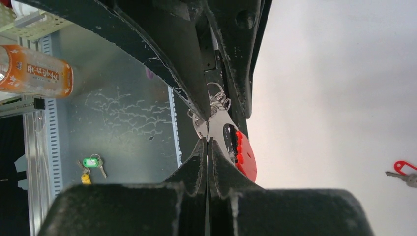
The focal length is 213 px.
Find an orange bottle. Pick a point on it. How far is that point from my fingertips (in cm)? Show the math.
Where the fingertips would meet: at (208, 142), depth ≈ 14.9 cm
Orange bottle: at (34, 71), depth ≈ 45.5 cm
Forward = object depth - fingertip depth = 45.5 - 14.9 = 30.6 cm
Right of the fingertips ≈ -37.9 cm
Down from the fingertips ≈ -11.8 cm
Straight-line distance = √(forward² + right² + down²) = √(30.6² + (-37.9)² + (-11.8)²) = 50.1 cm
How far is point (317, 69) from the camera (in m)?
0.415
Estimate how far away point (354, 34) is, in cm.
40.1
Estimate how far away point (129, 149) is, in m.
0.506
